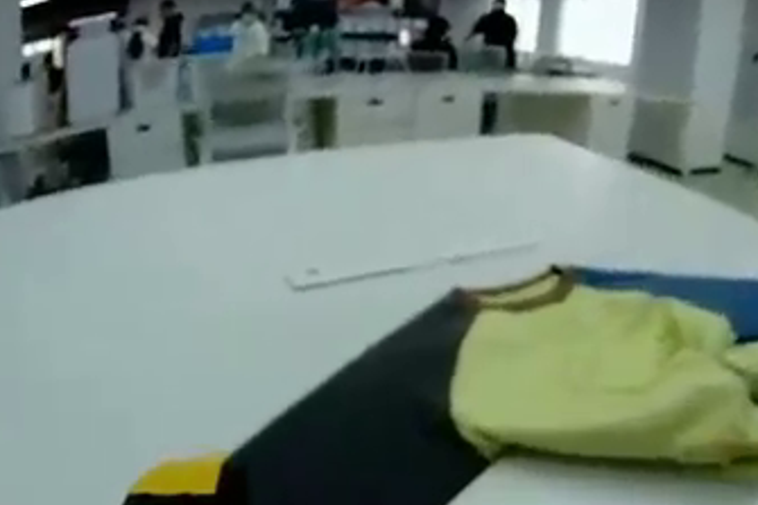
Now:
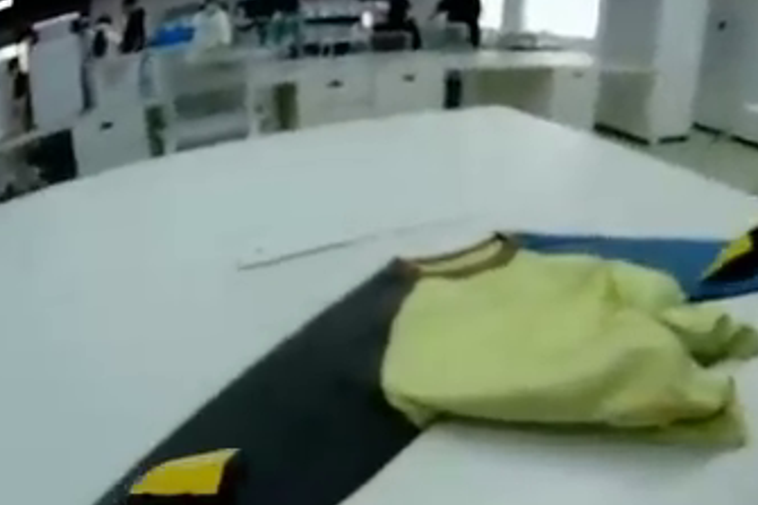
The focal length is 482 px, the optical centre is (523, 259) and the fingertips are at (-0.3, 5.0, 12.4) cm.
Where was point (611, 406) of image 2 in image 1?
[681, 443]
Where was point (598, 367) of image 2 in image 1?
[666, 404]
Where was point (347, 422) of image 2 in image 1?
[417, 451]
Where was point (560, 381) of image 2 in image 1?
[629, 417]
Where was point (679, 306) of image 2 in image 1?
[733, 347]
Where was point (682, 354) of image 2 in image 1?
[742, 393]
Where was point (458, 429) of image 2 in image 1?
[527, 462]
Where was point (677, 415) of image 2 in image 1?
[737, 453]
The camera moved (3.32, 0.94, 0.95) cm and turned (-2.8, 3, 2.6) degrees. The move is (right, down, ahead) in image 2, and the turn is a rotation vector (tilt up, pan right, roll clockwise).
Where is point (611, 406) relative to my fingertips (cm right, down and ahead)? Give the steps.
Same point in image 1: (681, 443)
Lens distortion: too large to triangulate
Estimated depth ≈ 26.7 cm
Right of the camera ≈ 5.1 cm
Down from the camera ≈ 8.5 cm
Offset = (right, down, depth) - fingertips = (5.1, 8.5, 26.7) - (-0.3, 5.0, 12.4) = (5.4, 3.5, 14.3) cm
Between the fingers? no
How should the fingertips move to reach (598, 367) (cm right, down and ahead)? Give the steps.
Same point in image 1: (666, 404)
Lens distortion: too large to triangulate
Estimated depth ≈ 27.2 cm
Right of the camera ≈ 4.3 cm
Down from the camera ≈ 6.3 cm
Offset = (right, down, depth) - fingertips = (4.3, 6.3, 27.2) - (-0.3, 5.0, 12.4) = (4.6, 1.3, 14.8) cm
Between the fingers? no
